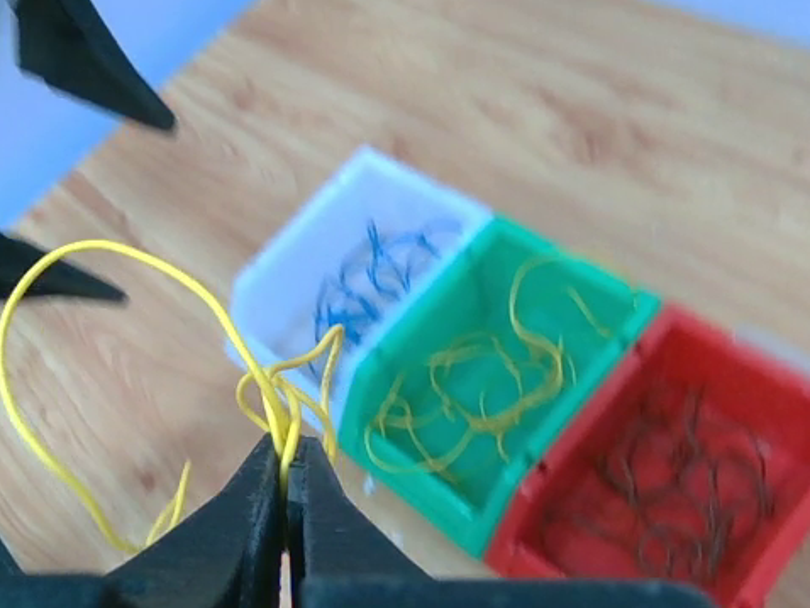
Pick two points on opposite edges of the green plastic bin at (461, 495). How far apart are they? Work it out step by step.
Actual span ≈ 18.0 cm
Edge pixels: (398, 491), (568, 255)
Apparent span = √((568 - 398)² + (491 - 255)²) = 291 px
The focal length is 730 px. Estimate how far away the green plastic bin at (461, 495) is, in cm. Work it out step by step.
Distance = focal length × actual span / apparent span = 730 × 18.0 / 291 = 45.2 cm
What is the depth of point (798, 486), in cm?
41.4
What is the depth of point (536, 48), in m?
0.64
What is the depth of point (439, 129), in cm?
63.1
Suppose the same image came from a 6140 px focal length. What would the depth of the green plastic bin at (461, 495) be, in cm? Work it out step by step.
Distance = focal length × actual span / apparent span = 6140 × 18.0 / 291 = 379.8 cm
